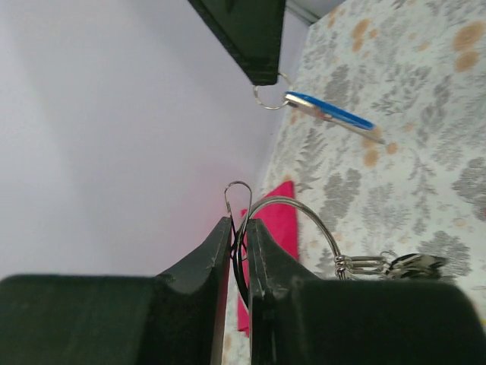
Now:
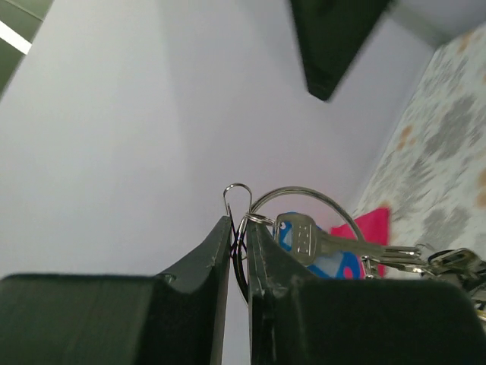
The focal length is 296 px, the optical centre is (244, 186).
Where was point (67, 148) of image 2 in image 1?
out of view
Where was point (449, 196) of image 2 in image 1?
[342, 160]
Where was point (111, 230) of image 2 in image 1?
out of view
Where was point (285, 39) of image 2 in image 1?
[161, 15]
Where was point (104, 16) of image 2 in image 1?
out of view
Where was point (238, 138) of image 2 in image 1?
[125, 131]
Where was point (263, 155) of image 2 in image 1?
[157, 146]
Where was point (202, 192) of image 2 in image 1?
[92, 197]
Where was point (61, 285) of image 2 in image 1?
on the gripper
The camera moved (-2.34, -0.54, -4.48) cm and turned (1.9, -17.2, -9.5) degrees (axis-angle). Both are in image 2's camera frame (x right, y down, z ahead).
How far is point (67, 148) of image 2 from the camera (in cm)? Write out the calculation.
Match in image 1: out of view, so can't triangulate
Depth ≈ 72.4 cm
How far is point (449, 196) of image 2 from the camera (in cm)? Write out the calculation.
Match in image 1: (342, 160)
Lens distortion: small
Without the rotation = (342, 160) rotated by (-1.9, 17.2, 9.5) degrees = (457, 194)
Shift in x = 457 - 449 = 8 px, too small to triangulate
Depth ≈ 51.1 cm
